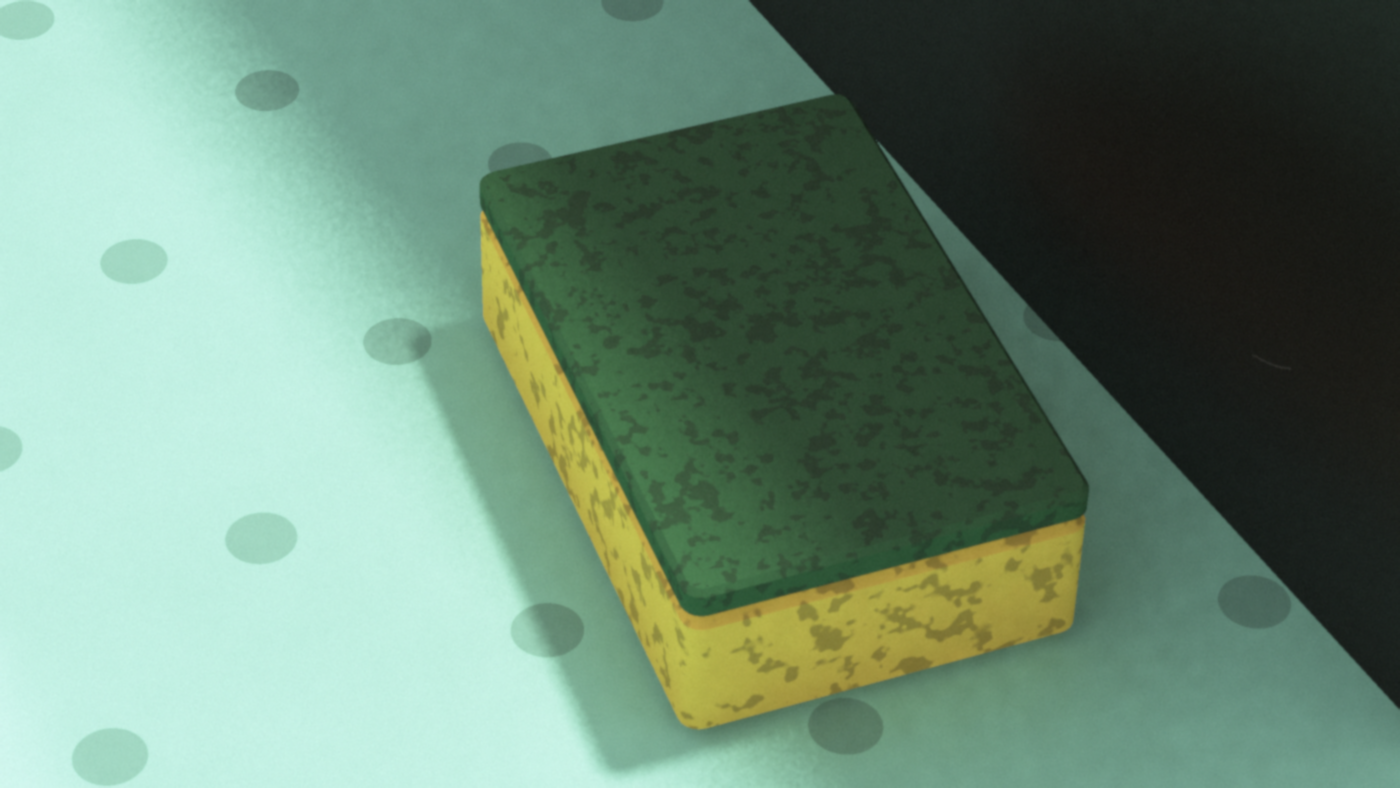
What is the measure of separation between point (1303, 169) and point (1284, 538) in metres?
0.070

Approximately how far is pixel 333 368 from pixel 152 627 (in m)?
0.064

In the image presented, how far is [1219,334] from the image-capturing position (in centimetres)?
62.4

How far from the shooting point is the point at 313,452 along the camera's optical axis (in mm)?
651

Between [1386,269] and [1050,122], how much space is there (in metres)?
0.090

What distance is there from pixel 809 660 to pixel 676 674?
20 mm

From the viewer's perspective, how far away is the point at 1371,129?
0.565m

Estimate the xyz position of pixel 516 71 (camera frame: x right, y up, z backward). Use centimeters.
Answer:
(-3.3, 5.9, -72.2)

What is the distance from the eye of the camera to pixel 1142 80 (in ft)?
2.029

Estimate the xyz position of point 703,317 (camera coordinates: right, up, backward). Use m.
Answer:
(0.001, 0.012, -0.628)

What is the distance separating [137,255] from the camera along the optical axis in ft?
2.246

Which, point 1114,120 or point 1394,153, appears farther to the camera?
point 1114,120

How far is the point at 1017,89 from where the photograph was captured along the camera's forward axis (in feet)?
2.152

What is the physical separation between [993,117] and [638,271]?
72 millimetres

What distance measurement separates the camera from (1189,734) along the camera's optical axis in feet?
2.001

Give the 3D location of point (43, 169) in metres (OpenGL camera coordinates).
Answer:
(-0.116, 0.040, -0.700)

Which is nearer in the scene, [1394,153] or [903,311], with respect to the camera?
[1394,153]

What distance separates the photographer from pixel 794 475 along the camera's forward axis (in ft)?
1.979

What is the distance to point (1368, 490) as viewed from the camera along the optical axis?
60.0 cm

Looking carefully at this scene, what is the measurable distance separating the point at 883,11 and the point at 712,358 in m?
0.097
